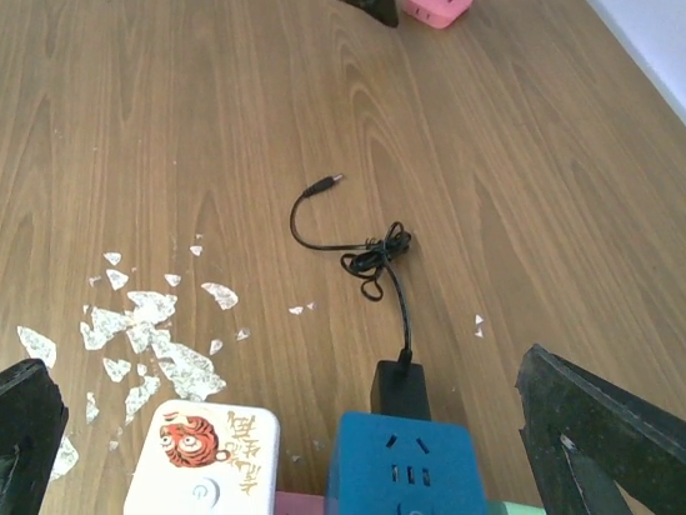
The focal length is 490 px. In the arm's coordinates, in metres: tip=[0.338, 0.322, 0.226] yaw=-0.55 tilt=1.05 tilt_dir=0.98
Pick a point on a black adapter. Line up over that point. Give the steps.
Black adapter: pixel (399, 395)
Going straight down, the gripper lands at: (271, 467)
Offset right in the picture: about 0.067 m
Offset up in the picture: about 0.038 m
Picture right, in the arm's axes = (cos(yaw), sin(yaw)) = (cos(-0.55), sin(-0.55)) = (0.853, -0.523)
Picture up, in the arm's axes = (-sin(yaw), cos(yaw)) = (0.523, 0.853)
Move = offset right * picture right + offset up * picture up = 0.067 * (0.853, -0.523) + 0.038 * (0.523, 0.853) = (0.077, -0.003) m
Goal = tip + move = (0.338, 0.322) + (0.077, -0.003) = (0.415, 0.319) m
Length of the move = sqrt(0.077^2 + (-0.003)^2) = 0.077 m
Lined up before the move (within 0.02 m)? 0.077 >= 0.02, so no
